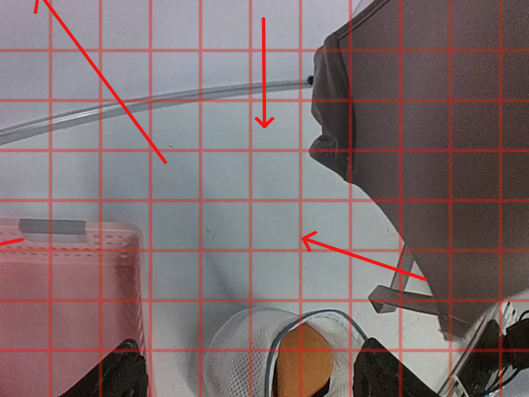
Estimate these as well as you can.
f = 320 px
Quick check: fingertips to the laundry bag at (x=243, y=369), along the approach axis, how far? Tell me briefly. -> Close to 0.101 meters.
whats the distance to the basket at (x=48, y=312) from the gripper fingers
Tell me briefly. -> Looks like 0.338 meters.
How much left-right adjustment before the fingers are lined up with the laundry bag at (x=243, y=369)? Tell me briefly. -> Maybe 0.008 meters to the left.
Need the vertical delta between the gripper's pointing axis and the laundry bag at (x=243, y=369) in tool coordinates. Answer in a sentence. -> It's 0.160 meters down.
